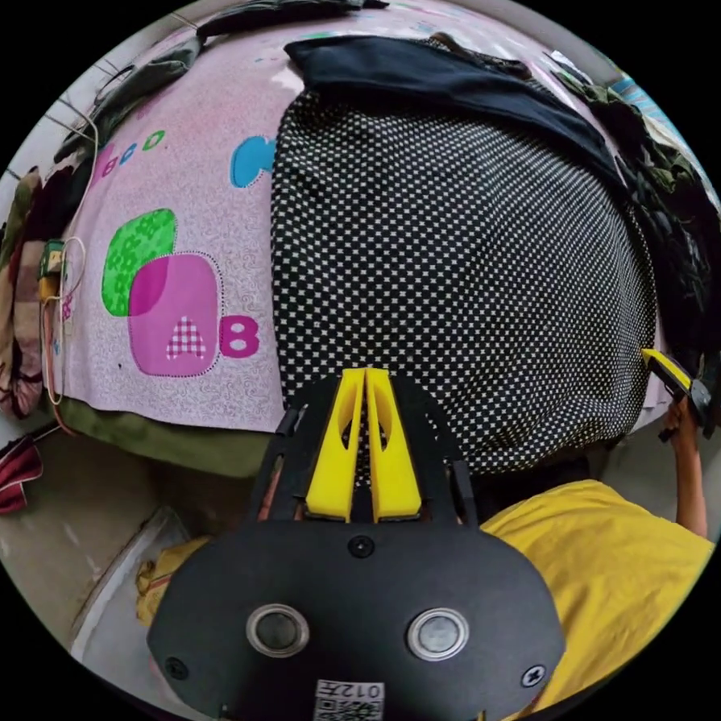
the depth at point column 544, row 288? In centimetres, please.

21.9 centimetres

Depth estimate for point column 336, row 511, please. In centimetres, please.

5.8 centimetres

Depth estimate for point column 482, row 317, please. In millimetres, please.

216 millimetres

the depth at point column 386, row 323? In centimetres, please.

20.9 centimetres

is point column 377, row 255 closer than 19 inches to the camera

yes

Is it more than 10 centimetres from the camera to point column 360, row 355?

yes

